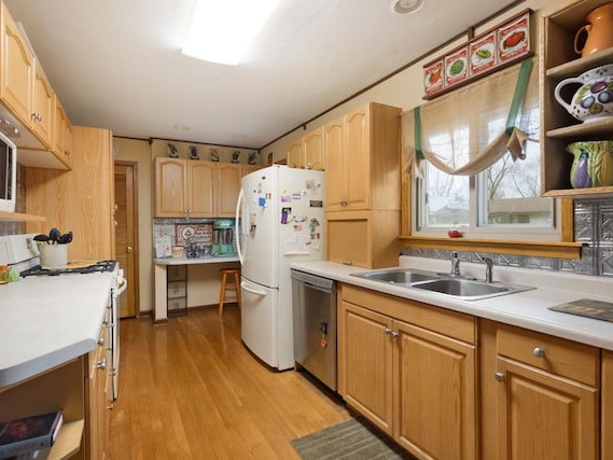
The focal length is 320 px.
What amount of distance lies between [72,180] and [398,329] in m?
2.87

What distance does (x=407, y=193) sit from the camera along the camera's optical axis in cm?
240

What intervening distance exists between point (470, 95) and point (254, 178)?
1731 millimetres

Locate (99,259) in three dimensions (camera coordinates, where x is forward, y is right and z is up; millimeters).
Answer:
(2823, -1839, -258)

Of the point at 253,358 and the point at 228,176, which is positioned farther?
the point at 228,176

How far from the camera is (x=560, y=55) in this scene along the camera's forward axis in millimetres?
1420

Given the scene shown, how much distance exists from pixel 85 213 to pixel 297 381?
2302 mm

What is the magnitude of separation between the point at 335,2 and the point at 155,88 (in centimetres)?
176

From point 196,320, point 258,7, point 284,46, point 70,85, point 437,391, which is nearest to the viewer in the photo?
point 437,391

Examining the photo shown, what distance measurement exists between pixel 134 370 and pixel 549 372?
2812 millimetres

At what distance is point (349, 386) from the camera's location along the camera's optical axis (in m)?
2.02

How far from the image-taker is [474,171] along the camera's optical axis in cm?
197

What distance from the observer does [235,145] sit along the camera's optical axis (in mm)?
4767

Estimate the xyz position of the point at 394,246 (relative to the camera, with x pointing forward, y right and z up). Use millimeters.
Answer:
(2437, 654, -120)

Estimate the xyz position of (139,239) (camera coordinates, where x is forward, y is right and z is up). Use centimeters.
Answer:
(419, -219, -13)

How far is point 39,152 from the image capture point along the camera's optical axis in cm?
209

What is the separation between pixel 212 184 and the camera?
14.3 feet

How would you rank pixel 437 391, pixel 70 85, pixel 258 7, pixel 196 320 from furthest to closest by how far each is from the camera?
pixel 196 320 > pixel 70 85 > pixel 258 7 > pixel 437 391

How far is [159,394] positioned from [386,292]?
69.9 inches

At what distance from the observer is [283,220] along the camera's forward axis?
2646mm

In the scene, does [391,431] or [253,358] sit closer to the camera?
[391,431]

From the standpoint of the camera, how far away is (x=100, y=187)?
284cm

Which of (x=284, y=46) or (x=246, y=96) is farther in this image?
(x=246, y=96)
